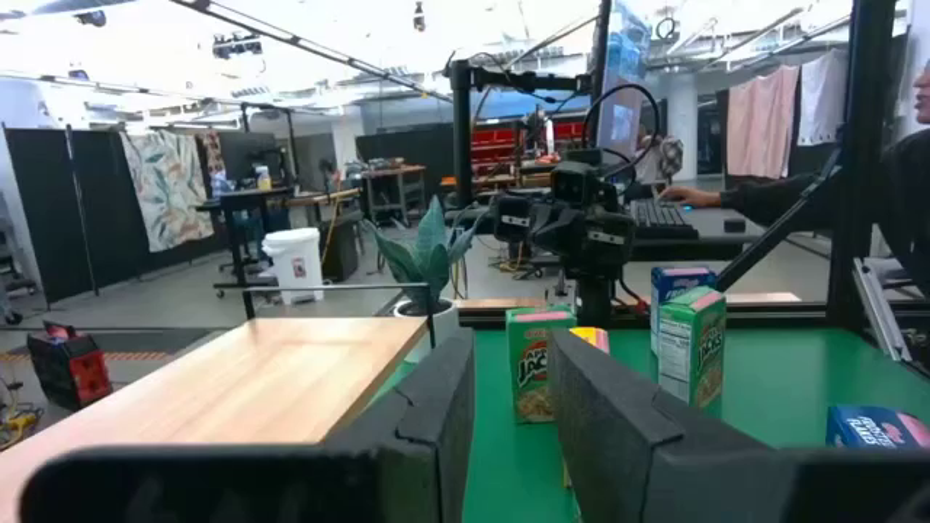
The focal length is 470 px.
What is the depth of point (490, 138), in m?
4.989
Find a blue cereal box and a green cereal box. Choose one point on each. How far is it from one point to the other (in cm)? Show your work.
Blue cereal box: at (673, 281), depth ≈ 61.8 cm
Green cereal box: at (531, 321), depth ≈ 49.6 cm
Difference in the image plane ≈ 20.7 cm
Depth difference = 61.8 - 49.6 = 12.2 cm
Distance = sqrt(difference in the image plane^2 + depth difference^2) = sqrt(20.7^2 + 12.2^2) = 24.0 cm
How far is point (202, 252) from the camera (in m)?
6.069
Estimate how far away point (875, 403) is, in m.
0.504
